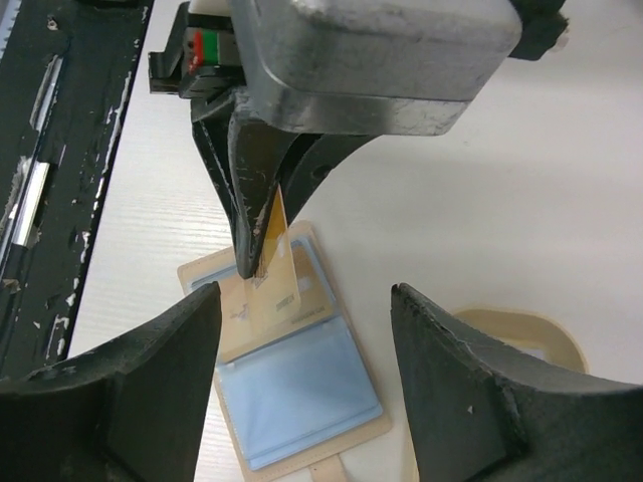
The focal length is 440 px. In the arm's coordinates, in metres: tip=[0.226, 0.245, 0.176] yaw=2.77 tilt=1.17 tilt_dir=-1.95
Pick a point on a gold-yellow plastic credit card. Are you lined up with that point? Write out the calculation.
Gold-yellow plastic credit card: at (268, 285)
Spot straight below the gripper: (304, 330)
Error right in the image ~ -0.019 m
Error up in the image ~ 0.015 m
Image right, in the arm's axes = (cos(yaw), sin(yaw)) = (cos(2.77), sin(2.77)) = (-0.932, 0.363)
Image up, in the arm's axes = (-sin(yaw), cos(yaw)) = (-0.363, -0.932)
Move = error right * image right + error up * image up = -0.019 * (-0.932, 0.363) + 0.015 * (-0.363, -0.932) = (0.012, -0.021) m
Target = tip + move = (0.226, 0.245) + (0.012, -0.021) = (0.238, 0.224) m
Length of the move = sqrt(0.012**2 + (-0.021)**2) = 0.024 m
Lined up (within 0.02 m)? 0.024 >= 0.02, so no
